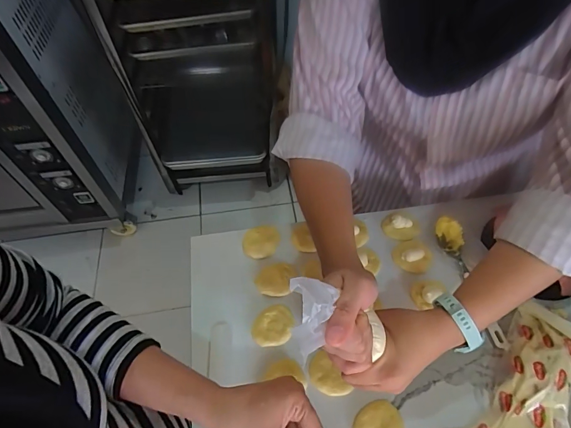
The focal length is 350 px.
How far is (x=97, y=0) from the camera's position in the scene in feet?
2.98

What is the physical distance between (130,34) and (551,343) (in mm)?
1139

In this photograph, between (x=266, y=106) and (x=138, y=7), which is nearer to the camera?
(x=138, y=7)

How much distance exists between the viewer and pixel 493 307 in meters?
0.34

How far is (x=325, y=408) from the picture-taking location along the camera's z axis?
0.48 m

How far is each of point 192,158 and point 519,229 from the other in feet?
3.81

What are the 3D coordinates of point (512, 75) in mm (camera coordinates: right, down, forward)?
(250, -152, 383)

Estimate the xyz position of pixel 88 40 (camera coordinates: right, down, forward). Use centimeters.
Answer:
(-53.6, -47.3, 98.6)

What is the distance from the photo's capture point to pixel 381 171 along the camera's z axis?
601 millimetres

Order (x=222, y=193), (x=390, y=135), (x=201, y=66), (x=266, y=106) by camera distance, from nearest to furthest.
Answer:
(x=390, y=135) → (x=201, y=66) → (x=266, y=106) → (x=222, y=193)

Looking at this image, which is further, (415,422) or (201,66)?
(201,66)

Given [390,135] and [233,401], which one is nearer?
[233,401]

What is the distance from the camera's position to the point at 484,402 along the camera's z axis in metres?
0.41

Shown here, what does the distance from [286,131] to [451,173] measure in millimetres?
254

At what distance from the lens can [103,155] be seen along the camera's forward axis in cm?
125.3

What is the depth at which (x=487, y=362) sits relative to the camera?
431 millimetres

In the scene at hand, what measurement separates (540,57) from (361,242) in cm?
30.0

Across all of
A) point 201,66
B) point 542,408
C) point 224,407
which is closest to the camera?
point 224,407

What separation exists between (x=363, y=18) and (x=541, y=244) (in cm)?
31.6

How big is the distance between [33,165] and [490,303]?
1.20m

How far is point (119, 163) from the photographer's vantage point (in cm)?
129.6

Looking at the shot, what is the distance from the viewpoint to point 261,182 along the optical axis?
1.57m

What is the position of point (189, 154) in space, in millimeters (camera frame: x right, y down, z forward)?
(-359, -226, 1350)
